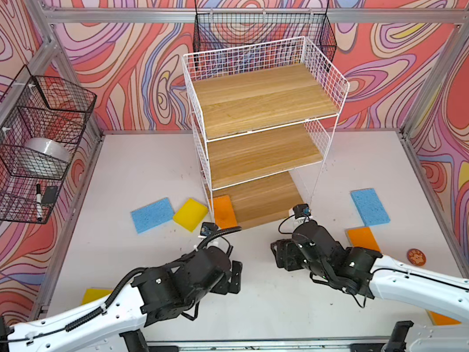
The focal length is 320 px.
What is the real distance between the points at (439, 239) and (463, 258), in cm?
9.3
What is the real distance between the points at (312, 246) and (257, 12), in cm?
65.3
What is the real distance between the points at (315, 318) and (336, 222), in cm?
29.6
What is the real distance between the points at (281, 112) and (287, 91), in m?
0.075
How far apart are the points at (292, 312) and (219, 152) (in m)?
0.448
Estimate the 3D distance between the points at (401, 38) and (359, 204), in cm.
53.6
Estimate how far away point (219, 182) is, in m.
0.779
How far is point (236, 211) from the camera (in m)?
0.992
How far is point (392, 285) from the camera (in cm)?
53.5
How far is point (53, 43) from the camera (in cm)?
94.4
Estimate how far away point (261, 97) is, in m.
0.730
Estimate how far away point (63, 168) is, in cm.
74.0
